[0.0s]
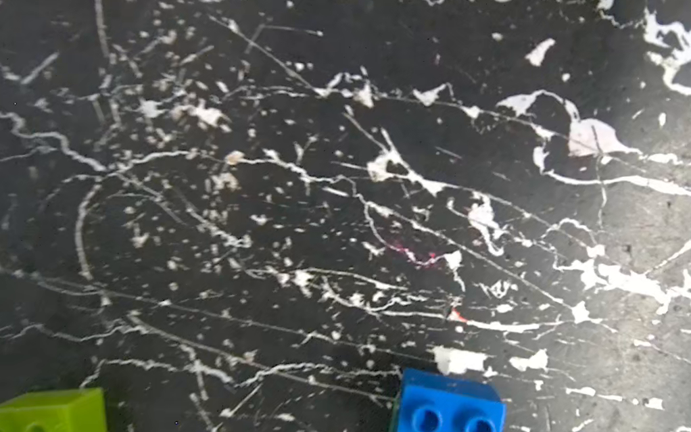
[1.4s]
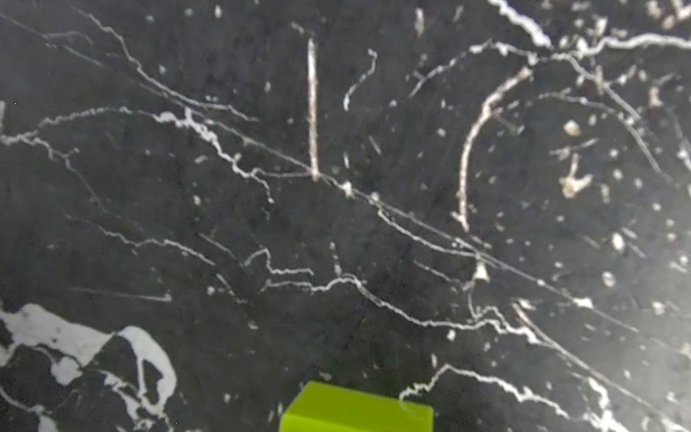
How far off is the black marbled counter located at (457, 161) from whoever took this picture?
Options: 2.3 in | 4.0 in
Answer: 4.0 in
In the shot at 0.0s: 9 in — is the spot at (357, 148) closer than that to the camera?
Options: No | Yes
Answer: Yes
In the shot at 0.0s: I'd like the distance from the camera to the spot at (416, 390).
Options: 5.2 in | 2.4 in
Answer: 5.2 in
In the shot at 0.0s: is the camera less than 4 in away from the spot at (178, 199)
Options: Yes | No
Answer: No
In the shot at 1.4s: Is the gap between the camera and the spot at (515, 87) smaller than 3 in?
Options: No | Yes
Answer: No
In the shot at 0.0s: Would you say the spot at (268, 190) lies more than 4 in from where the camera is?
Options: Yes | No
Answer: Yes
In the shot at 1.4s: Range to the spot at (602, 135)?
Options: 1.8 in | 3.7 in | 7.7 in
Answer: 3.7 in
